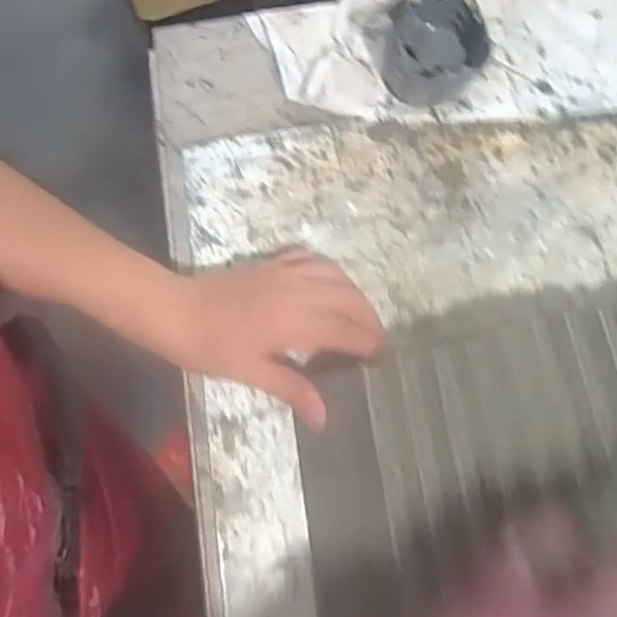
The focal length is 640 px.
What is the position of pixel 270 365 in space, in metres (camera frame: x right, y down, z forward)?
(-0.023, 0.028, 0.384)

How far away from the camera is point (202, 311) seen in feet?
1.249

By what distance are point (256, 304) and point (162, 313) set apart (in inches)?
2.17

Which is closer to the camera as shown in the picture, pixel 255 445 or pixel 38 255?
pixel 38 255

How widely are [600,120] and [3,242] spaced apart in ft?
1.362

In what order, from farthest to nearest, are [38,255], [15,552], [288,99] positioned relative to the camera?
[288,99] > [38,255] > [15,552]

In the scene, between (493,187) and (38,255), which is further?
(493,187)

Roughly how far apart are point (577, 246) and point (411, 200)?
0.115m

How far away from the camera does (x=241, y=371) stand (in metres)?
0.385

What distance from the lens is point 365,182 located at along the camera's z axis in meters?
0.454

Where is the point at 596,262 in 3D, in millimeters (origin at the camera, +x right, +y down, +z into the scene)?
(193, -37, 447)

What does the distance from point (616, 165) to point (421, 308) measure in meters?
0.180

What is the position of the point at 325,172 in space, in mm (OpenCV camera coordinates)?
(12, -101, 454)

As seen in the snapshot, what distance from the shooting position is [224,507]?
41.1 centimetres

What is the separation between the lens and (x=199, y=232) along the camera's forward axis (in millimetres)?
442

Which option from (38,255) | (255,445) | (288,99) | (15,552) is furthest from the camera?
(288,99)

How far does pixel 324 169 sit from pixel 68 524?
0.270 m

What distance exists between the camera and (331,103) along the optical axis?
45.3cm

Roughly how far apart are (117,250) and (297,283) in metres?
0.109

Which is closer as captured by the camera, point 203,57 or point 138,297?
point 138,297

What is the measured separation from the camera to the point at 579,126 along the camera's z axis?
464 millimetres

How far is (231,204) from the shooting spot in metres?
0.445

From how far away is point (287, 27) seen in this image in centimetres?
47.6
